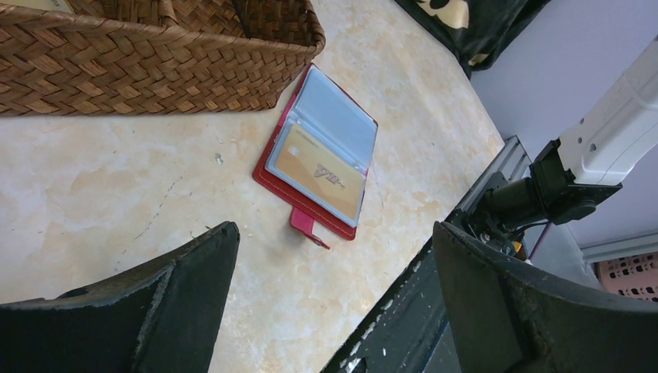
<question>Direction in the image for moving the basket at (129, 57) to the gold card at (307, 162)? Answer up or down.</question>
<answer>Down.</answer>
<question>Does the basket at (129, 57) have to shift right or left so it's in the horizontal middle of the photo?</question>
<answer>Right.</answer>
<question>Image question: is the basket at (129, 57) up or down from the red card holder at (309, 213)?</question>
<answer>Up.</answer>
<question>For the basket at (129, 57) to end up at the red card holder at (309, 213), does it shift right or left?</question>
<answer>Right.</answer>
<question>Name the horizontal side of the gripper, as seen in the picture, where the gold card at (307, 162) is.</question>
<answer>Left.</answer>
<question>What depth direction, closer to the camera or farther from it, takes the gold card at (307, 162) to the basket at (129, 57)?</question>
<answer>Closer.</answer>
